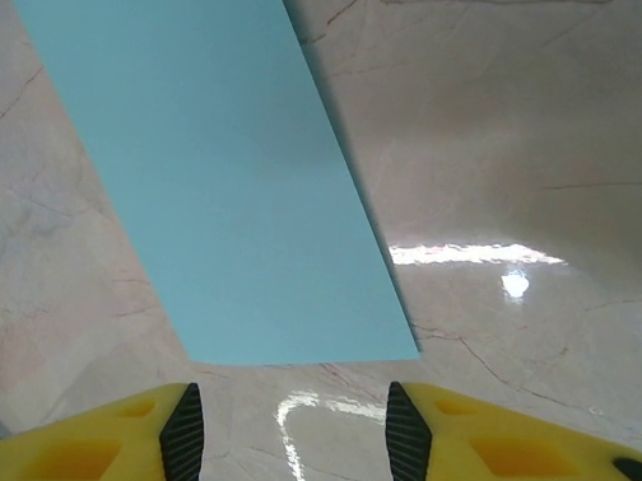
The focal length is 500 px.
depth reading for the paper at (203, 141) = 5.8 inches
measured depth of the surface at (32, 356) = 12.2 inches
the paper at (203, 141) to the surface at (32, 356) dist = 9.6 inches
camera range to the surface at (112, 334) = 9.3 inches
